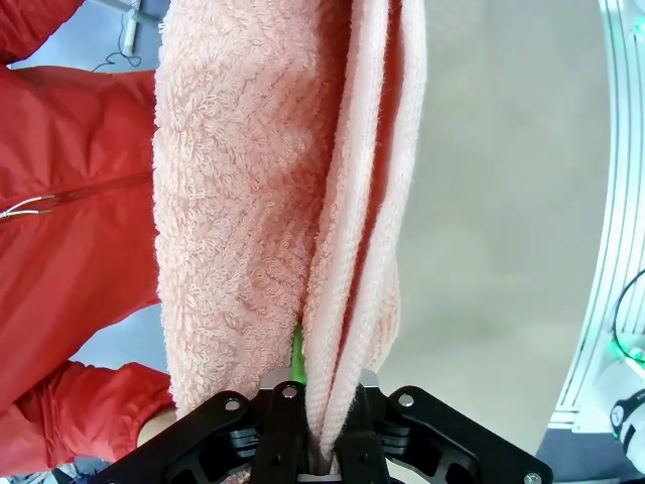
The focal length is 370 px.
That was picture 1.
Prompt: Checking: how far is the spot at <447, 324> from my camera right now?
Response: 50.8 cm

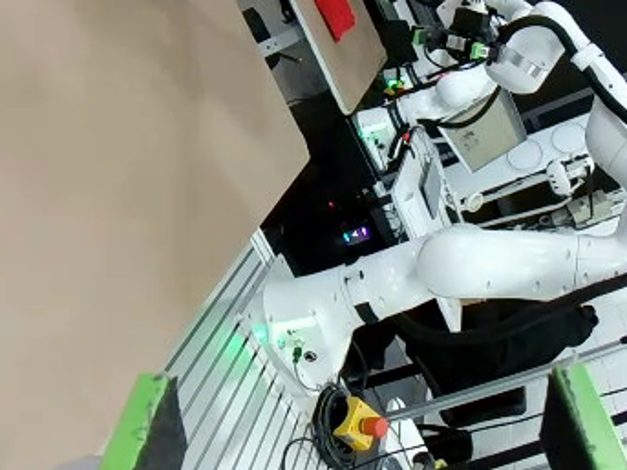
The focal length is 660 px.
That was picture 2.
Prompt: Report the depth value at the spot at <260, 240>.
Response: 124.0 cm

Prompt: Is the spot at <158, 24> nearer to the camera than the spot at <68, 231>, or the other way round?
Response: the spot at <68, 231>

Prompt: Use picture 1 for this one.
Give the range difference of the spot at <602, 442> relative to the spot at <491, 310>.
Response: 86.2 cm

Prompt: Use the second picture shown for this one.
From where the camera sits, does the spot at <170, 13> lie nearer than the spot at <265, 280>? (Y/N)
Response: Y

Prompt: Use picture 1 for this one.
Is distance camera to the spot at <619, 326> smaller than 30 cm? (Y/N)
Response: N

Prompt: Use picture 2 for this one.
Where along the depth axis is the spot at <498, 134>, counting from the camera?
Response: 295.4 cm

